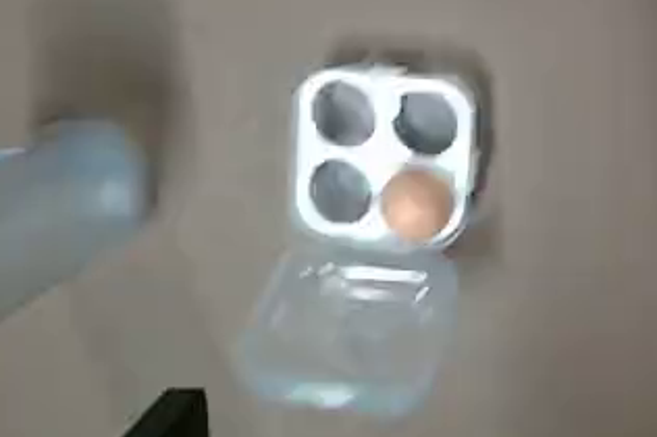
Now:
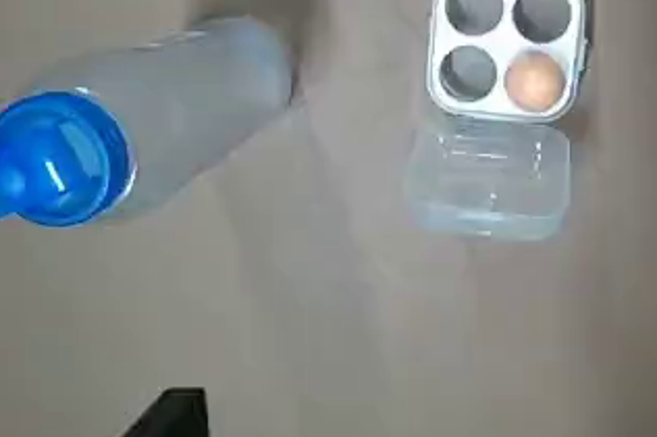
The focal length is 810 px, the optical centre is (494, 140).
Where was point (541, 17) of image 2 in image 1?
[425, 124]
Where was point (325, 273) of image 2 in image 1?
hidden
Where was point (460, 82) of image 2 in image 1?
[330, 200]
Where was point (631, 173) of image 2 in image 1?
[542, 304]
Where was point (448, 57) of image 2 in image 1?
[315, 171]
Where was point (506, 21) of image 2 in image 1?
[381, 132]
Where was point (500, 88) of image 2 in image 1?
[375, 210]
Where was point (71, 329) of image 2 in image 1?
out of view
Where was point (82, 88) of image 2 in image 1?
out of view
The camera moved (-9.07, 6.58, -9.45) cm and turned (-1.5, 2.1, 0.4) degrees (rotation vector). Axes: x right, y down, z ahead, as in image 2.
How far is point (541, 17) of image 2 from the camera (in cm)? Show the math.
Match in image 1: (425, 124)
Lens distortion: small
With the camera's turn undone = (425, 124) rotated by (1.5, -2.1, -0.4) degrees = (395, 103)
Shift in x = 395 − 541 = -146 px
Pixels from centre = 395 − 494 = -99 px
Depth = (focal length × move right − pixels from centre × move ahead) / shift = (810 × (-9.07) − (-99) × (-9.45)) / (-146) = (-7346.7 − 935.55) / (-146) = -8282.25 / (-146) = 56.7 cm
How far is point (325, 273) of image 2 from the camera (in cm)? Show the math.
Match in image 1: hidden, so can't triangulate
Estimated depth ≈ 64.1 cm
